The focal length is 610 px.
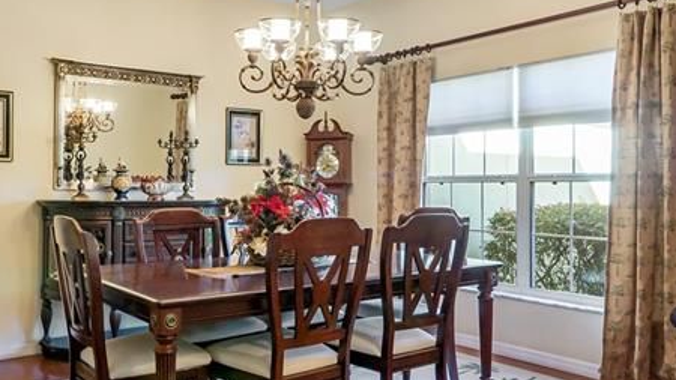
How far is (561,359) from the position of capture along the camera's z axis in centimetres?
400

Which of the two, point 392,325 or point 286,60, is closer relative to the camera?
point 392,325

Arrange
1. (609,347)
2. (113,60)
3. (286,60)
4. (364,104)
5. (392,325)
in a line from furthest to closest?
(364,104) → (113,60) → (609,347) → (286,60) → (392,325)

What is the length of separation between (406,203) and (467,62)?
1089 millimetres

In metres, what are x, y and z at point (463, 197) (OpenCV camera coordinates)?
(0.90, 0.06, 4.71)

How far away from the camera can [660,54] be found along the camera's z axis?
3504 millimetres

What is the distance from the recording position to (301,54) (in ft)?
9.69

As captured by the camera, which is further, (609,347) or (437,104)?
(437,104)

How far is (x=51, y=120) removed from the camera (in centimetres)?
396

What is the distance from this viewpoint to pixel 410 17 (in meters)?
4.90

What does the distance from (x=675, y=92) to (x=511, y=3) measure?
126 cm

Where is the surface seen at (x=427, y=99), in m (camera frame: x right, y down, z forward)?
(0.63, -0.65, 4.66)

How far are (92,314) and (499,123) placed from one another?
3.17 metres

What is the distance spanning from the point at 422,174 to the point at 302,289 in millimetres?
2621

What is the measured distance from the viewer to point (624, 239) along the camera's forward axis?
11.7ft

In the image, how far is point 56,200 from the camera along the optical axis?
12.8 ft

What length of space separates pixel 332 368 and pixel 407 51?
9.89ft

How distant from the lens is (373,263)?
320 centimetres

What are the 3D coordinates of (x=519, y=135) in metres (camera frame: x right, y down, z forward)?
(1.19, -0.36, 4.35)

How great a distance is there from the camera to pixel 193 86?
4654 mm

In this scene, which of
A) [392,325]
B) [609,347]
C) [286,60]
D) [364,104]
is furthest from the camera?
[364,104]

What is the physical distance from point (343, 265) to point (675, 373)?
2093 mm

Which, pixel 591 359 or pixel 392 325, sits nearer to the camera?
pixel 392 325
